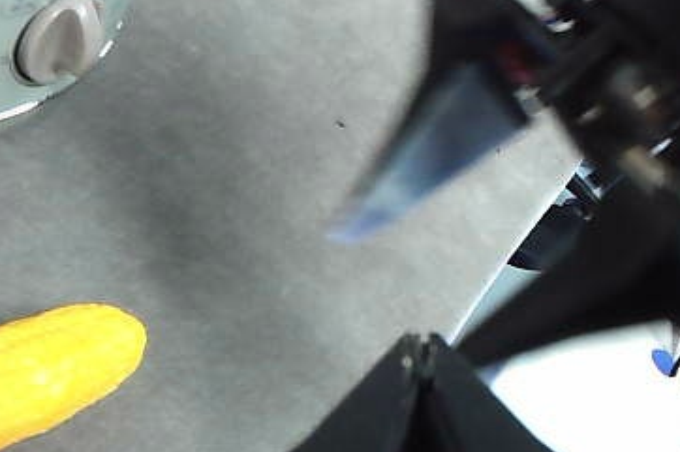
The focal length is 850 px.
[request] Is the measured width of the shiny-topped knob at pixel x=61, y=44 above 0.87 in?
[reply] yes
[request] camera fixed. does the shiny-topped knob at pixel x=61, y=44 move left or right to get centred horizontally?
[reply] right
